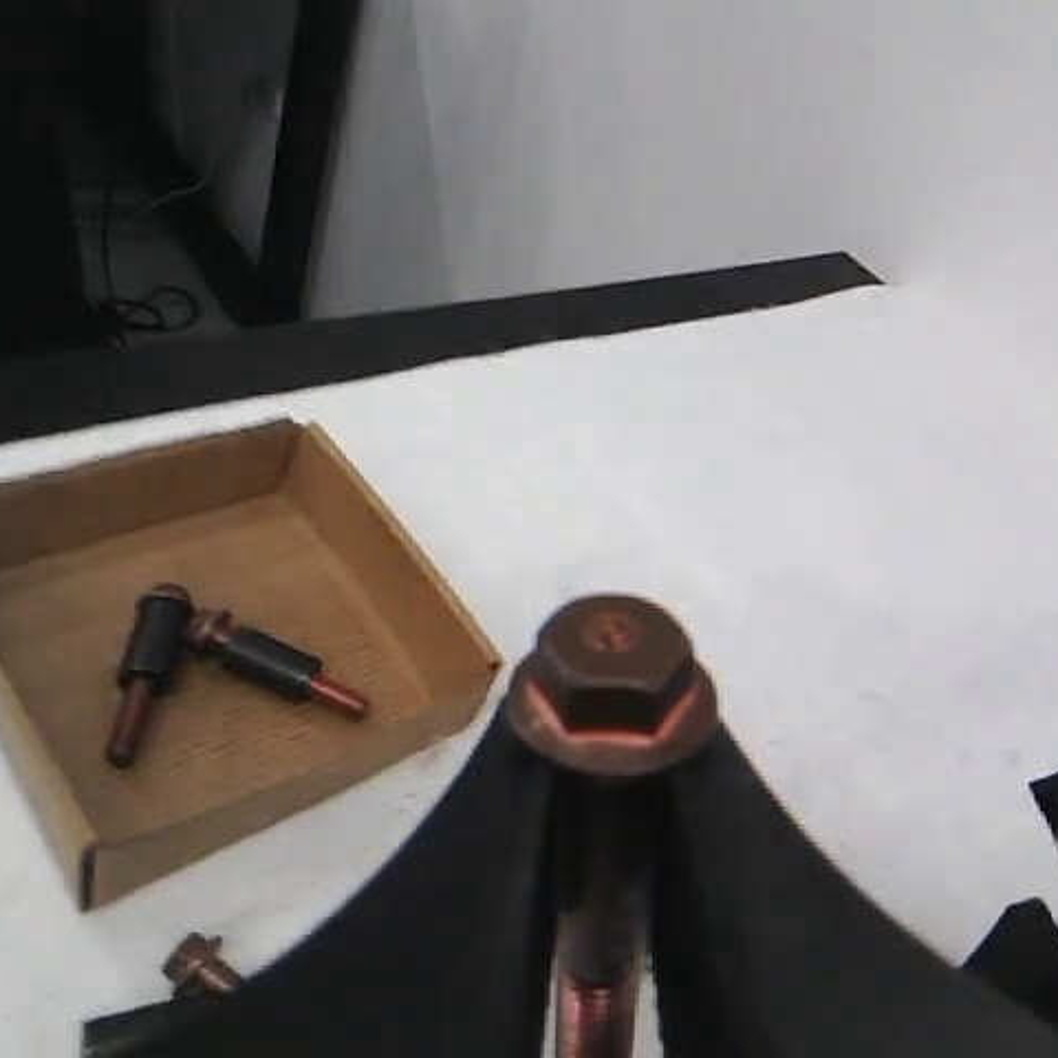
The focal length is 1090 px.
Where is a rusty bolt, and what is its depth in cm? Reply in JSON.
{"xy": [609, 695], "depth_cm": 9.6}
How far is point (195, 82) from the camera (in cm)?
170.9
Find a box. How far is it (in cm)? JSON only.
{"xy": [256, 516], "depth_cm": 48.6}
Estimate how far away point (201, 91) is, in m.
1.702
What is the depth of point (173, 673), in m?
0.406
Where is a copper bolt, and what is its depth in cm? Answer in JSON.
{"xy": [192, 968], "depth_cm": 32.7}
